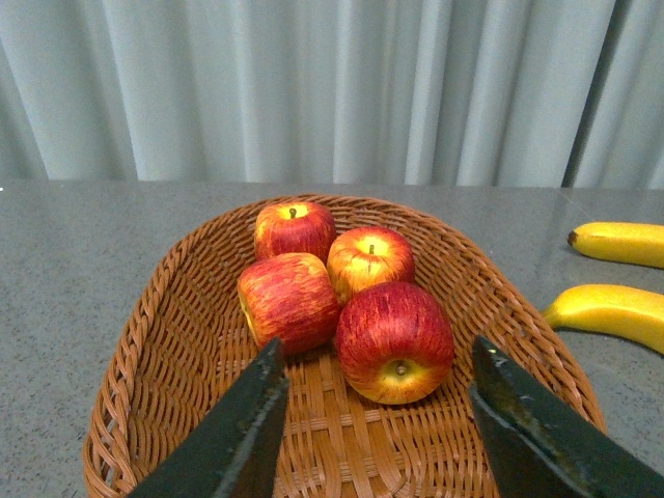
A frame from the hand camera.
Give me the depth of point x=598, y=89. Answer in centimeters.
56.1 cm
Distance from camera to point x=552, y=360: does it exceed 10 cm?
yes
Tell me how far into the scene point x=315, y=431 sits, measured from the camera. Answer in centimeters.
24.0 cm
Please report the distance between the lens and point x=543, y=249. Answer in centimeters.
45.5 cm
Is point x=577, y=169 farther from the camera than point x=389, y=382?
yes
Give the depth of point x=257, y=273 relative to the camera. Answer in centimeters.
26.7 cm
